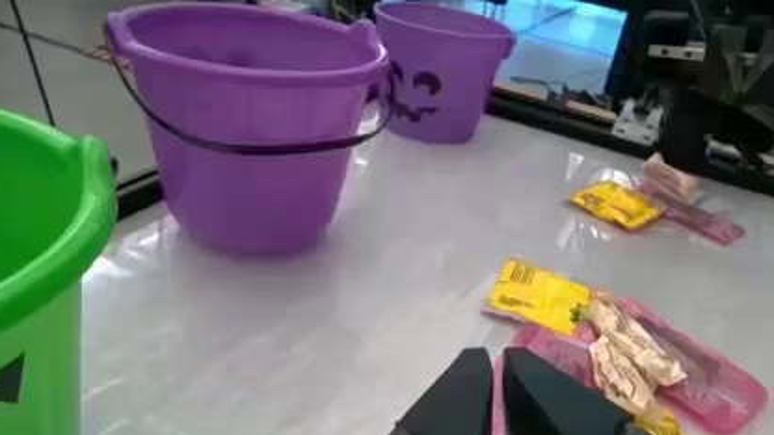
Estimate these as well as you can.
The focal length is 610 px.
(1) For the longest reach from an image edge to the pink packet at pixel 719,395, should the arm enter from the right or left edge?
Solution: left
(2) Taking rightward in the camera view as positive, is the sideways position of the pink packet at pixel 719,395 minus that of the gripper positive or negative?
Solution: positive
